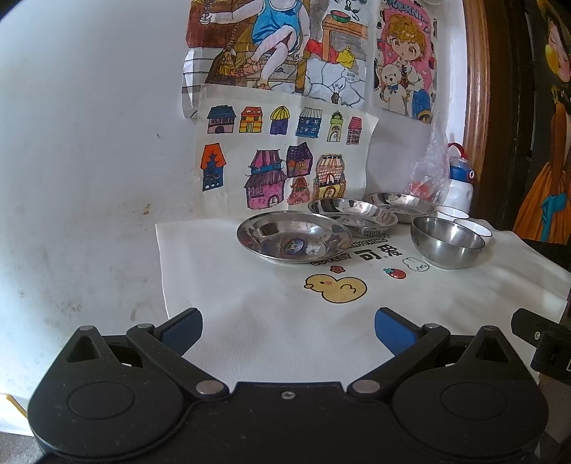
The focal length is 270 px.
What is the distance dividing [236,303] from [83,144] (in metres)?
0.346

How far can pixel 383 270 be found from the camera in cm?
33.6

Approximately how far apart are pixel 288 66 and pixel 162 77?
0.219 metres

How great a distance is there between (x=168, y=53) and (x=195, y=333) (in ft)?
1.364

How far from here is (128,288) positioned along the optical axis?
43.1 cm

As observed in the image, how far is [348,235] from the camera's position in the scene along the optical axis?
0.366m

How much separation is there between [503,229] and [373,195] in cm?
62.1

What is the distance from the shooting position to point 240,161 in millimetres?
442

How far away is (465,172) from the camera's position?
21.59 inches

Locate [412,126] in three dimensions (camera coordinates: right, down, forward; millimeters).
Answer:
(323, -308, 590)

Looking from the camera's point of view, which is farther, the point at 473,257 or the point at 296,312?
the point at 473,257

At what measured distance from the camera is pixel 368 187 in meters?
0.602

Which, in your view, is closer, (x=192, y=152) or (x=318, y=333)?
(x=318, y=333)

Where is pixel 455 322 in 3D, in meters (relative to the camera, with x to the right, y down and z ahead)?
(0.181, 0.083, 0.238)

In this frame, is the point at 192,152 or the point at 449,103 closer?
the point at 192,152

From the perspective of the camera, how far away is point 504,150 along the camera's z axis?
628 millimetres

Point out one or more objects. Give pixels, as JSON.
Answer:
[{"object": "steel bowl", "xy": [448, 242]}]

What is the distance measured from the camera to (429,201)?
554mm
